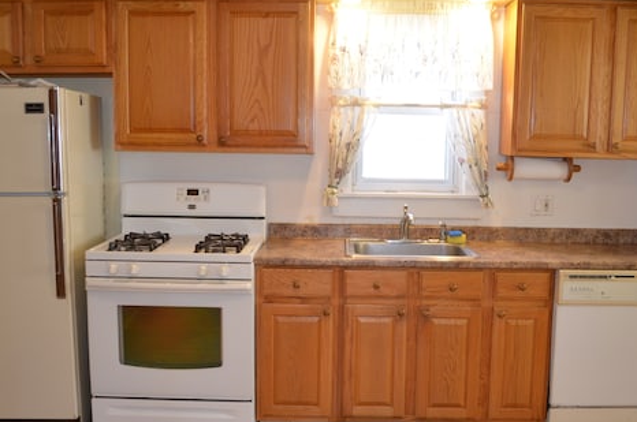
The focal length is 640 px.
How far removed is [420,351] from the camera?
298cm

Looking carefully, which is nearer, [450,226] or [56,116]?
[56,116]

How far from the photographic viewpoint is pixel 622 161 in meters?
3.50

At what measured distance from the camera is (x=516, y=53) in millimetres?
3132

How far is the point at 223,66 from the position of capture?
10.4 ft

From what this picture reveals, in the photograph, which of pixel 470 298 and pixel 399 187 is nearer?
pixel 470 298

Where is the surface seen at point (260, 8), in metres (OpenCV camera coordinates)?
(-0.28, -0.98, 3.13)

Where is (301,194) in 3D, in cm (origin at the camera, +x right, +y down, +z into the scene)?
(-9, -9, 354)

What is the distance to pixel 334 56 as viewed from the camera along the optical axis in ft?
11.0

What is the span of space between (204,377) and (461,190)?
170 centimetres

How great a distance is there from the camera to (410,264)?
9.65ft

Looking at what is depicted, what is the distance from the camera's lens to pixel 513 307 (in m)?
2.96

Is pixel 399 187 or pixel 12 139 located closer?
pixel 12 139

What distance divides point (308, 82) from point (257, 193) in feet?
2.13

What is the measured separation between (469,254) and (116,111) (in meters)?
1.87

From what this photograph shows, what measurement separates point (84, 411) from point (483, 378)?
193cm

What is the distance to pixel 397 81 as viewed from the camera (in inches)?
132

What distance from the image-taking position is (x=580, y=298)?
293cm

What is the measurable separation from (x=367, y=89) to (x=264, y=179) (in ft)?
2.42

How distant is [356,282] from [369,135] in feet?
3.06

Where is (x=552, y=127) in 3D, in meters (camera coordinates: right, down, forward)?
(1.15, -0.41, 3.15)
